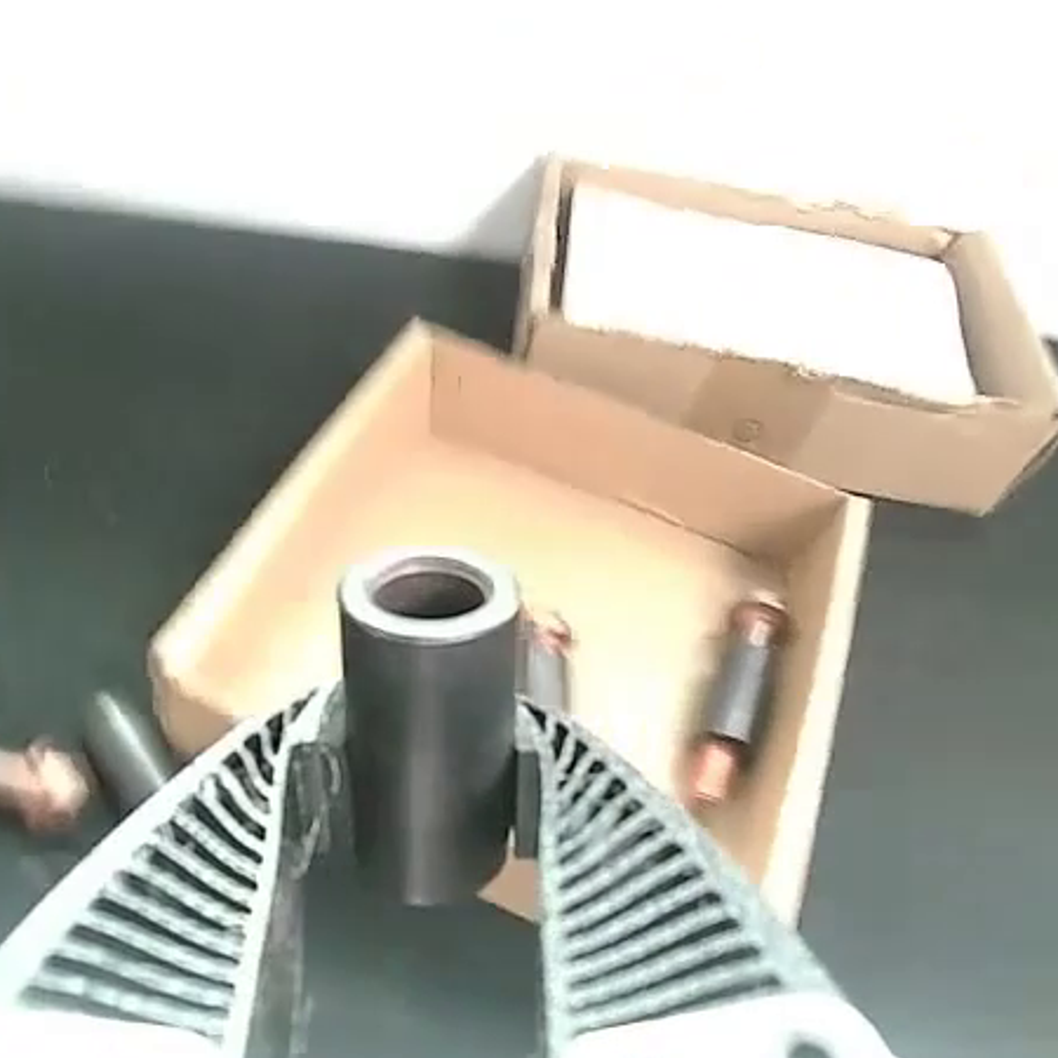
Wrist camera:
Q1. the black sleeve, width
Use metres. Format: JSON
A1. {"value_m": 0.018}

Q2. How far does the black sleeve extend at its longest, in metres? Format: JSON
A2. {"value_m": 0.041}

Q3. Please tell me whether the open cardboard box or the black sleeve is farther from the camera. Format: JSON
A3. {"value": "open cardboard box"}

